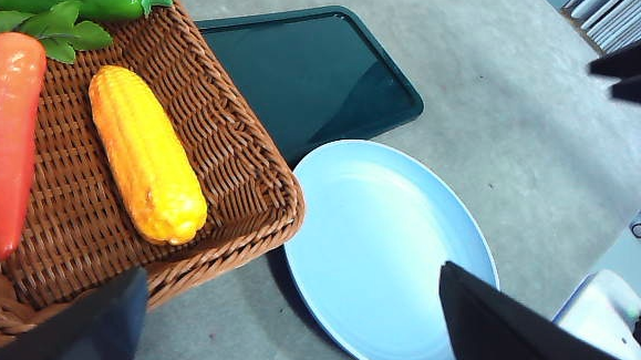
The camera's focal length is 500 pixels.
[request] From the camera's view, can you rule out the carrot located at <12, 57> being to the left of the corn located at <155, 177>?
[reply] no
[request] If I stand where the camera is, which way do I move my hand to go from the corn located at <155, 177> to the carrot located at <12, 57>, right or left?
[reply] left
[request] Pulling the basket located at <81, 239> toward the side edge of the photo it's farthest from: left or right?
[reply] right
